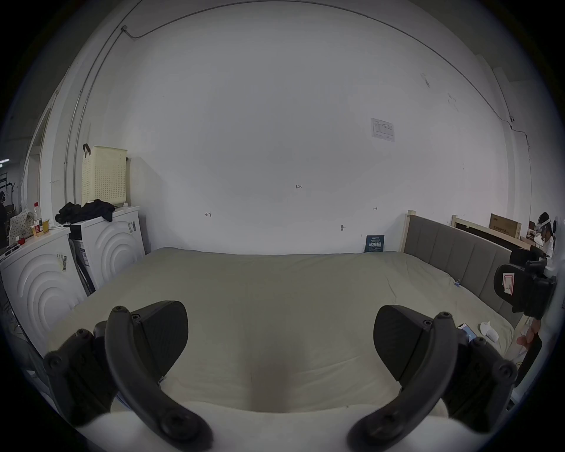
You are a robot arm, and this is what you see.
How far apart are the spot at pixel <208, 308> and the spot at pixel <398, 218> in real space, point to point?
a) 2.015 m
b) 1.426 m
b
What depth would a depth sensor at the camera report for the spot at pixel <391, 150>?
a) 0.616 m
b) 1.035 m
b
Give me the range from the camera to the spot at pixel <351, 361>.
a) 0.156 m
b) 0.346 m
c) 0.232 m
b
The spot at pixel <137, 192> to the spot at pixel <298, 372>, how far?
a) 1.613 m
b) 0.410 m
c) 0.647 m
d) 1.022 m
a
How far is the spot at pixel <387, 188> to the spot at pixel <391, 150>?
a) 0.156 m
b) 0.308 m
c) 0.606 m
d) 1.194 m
b
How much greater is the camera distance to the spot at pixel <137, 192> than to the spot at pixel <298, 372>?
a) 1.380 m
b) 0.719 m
b
